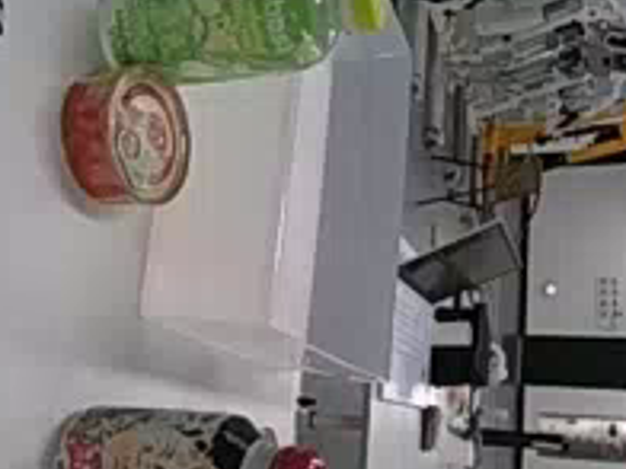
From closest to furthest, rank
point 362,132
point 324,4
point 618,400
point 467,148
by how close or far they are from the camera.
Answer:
point 324,4
point 362,132
point 467,148
point 618,400

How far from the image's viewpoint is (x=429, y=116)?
4516 millimetres

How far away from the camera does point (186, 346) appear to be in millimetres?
459

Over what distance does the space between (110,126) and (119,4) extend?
72 mm

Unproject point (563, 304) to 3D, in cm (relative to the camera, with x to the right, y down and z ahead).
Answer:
(299.4, 84.1, 811.9)

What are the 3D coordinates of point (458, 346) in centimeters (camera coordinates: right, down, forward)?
(34.7, 26.8, 162.9)

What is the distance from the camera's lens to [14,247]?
324 mm

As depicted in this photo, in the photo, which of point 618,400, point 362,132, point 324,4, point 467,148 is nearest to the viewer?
point 324,4

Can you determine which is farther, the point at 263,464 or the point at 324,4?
the point at 324,4

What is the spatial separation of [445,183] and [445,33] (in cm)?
101.3

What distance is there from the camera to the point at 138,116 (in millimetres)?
366

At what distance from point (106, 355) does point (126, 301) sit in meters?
0.034

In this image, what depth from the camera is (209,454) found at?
31.1cm

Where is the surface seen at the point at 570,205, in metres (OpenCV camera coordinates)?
(3.094, -0.341, 8.264)

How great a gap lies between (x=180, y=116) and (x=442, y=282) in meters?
1.126

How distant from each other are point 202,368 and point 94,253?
135 mm

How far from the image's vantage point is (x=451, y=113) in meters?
5.072

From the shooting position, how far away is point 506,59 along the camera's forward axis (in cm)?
485.6

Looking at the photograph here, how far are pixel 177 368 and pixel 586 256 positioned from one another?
8.350m

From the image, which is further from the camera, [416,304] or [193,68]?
[416,304]

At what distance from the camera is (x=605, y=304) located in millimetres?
7947

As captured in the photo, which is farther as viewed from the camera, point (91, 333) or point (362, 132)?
point (362, 132)

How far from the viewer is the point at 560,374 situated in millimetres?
8044
